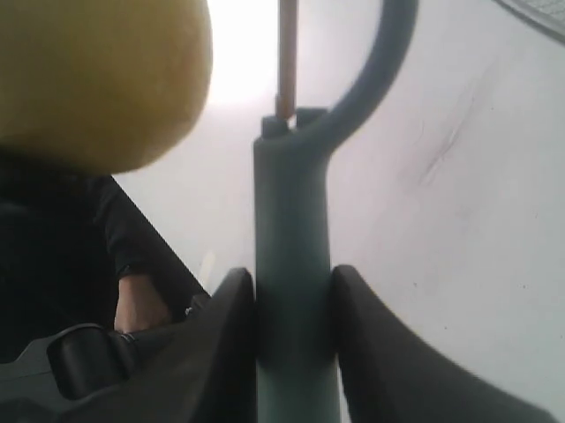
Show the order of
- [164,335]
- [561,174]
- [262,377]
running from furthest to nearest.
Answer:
[164,335]
[561,174]
[262,377]

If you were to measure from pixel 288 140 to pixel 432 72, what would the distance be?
0.677 feet

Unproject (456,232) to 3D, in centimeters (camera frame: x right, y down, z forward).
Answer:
(10.5, 2.4, 26.1)

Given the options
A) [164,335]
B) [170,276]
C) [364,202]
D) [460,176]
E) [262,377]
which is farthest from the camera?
[170,276]

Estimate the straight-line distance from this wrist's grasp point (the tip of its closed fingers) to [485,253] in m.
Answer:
0.174

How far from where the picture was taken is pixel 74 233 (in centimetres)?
75.9

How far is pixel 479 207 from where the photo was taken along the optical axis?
0.253 m

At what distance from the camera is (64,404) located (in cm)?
32.7

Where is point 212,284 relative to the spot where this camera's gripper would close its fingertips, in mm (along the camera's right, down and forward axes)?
(-72, 65, 339)

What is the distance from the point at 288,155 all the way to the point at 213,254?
1.215 ft

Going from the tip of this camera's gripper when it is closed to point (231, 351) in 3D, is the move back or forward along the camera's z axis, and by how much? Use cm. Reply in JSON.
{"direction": "back", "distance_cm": 3.0}

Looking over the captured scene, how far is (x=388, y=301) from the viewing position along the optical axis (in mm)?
291

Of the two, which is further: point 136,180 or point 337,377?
point 136,180

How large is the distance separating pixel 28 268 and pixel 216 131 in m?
0.487

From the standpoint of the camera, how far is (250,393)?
0.103m

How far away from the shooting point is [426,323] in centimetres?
27.1

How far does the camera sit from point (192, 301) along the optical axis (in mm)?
483

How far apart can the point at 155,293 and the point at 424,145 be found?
16.74 inches

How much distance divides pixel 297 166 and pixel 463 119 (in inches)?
7.56

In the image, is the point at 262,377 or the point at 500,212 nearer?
the point at 262,377

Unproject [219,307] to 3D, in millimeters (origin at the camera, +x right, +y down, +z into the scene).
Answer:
(-14, 26, 98)

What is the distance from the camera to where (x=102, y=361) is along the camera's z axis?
36.9cm

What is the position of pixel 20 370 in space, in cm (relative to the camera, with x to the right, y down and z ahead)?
(-20.0, 13.7, 33.6)

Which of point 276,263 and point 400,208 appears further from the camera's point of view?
point 400,208

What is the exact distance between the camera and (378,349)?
7.5cm

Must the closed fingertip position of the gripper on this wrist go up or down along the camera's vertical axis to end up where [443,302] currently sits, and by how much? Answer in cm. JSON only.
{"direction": "down", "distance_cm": 3.5}

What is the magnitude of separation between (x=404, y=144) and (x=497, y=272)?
0.097 metres
